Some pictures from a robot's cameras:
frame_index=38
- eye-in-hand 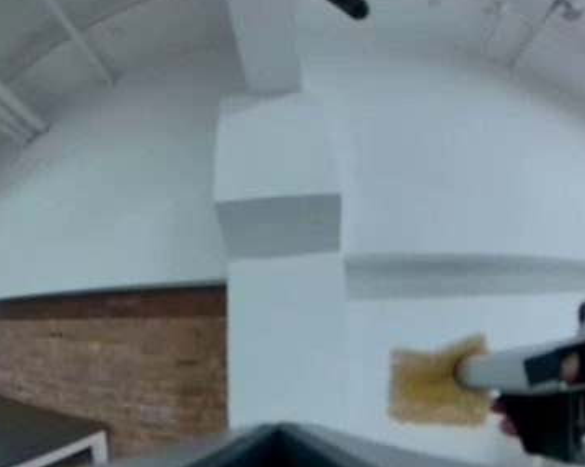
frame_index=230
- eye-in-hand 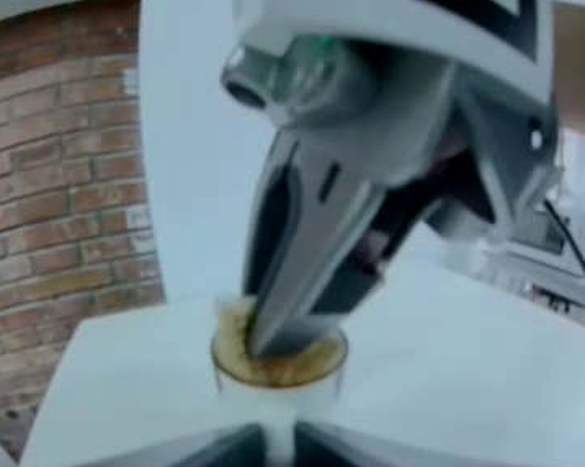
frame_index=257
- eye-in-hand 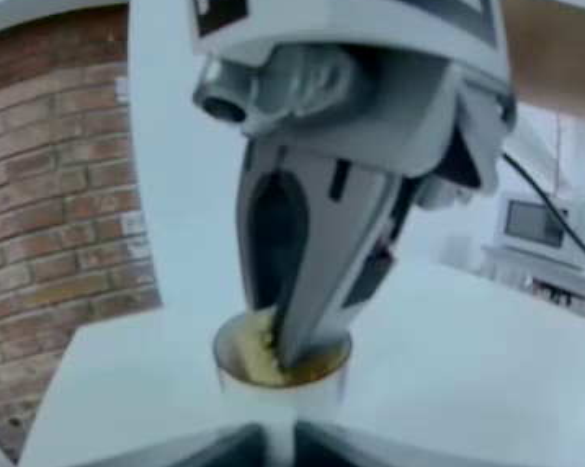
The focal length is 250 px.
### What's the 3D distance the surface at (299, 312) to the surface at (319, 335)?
0.015 meters

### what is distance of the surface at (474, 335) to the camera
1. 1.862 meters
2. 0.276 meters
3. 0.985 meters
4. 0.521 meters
2

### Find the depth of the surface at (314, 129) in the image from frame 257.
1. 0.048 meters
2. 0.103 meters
2

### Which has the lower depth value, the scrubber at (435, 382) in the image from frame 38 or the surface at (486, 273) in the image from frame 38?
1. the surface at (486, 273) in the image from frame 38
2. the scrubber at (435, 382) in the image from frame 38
2

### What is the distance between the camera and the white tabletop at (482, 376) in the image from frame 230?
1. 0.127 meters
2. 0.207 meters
2

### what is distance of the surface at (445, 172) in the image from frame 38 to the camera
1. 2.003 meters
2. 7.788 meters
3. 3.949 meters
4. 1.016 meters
4

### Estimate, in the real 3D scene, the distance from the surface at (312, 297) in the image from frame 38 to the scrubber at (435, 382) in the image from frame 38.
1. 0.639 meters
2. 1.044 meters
1

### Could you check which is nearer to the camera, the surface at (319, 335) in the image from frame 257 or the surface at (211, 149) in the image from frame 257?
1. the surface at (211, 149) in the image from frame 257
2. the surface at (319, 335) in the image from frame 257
2

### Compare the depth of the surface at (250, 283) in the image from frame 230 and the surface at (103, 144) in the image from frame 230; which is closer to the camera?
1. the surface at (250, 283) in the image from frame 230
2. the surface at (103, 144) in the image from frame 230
1

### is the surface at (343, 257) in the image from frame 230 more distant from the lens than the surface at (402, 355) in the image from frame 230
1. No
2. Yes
1

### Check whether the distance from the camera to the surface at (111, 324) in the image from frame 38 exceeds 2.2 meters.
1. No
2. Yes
1

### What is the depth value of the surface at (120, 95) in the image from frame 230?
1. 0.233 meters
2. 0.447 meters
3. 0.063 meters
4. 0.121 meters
2

